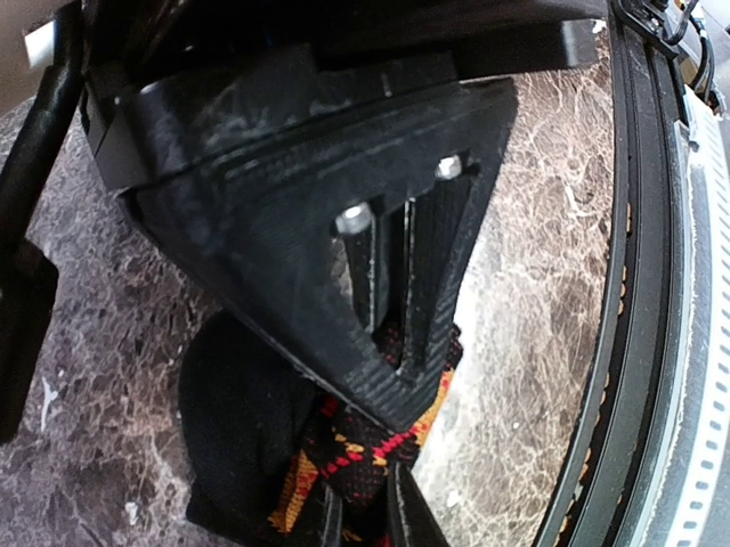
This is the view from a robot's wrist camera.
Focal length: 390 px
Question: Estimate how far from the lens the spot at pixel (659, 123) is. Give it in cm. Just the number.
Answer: 19.0

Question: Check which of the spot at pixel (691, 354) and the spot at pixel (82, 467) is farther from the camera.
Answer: spot at pixel (691, 354)

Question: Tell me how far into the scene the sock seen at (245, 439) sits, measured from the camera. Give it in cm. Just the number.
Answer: 9.8

